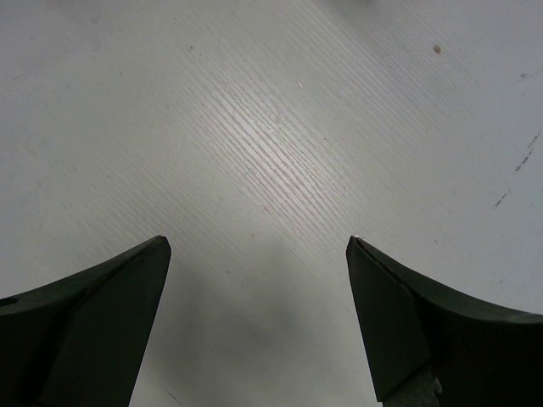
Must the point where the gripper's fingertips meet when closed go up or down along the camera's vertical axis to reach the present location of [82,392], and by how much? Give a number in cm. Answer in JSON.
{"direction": "down", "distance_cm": 3.0}

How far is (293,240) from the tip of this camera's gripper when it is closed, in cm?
9.7

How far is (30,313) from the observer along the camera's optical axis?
66 mm

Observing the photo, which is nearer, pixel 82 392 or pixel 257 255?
pixel 82 392

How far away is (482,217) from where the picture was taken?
0.837 ft

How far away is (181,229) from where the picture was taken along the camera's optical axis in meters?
0.237

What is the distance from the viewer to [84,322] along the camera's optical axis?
8.3cm

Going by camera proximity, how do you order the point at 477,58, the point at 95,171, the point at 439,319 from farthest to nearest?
the point at 477,58
the point at 95,171
the point at 439,319

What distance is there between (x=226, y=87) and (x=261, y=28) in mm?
52

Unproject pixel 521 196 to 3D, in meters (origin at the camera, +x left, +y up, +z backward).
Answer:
(-0.196, 0.010, -0.258)

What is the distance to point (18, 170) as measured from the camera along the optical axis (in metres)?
0.229

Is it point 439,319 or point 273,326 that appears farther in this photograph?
point 273,326

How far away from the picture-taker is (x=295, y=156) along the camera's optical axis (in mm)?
245

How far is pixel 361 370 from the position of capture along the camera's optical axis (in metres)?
0.245

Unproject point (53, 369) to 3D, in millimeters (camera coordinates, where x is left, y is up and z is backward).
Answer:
(48, -35, -72)

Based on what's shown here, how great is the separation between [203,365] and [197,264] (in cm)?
7.3

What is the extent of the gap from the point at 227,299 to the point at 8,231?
160 millimetres

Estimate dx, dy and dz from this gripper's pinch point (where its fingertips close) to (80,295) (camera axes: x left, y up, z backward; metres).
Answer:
(0.042, -0.005, 0.067)

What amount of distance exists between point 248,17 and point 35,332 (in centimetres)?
24.5

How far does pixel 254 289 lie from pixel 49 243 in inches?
5.81

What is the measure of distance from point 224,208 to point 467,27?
9.24 inches

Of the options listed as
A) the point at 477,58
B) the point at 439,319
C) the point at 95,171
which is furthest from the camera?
the point at 477,58

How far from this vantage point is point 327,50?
248 mm

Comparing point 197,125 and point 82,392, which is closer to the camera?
point 82,392

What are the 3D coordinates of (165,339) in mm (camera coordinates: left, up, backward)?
(76, -93, -235)

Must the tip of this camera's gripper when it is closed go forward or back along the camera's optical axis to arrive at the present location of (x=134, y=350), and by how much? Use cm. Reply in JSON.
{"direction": "back", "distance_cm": 3.6}

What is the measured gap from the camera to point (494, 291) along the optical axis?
0.836ft
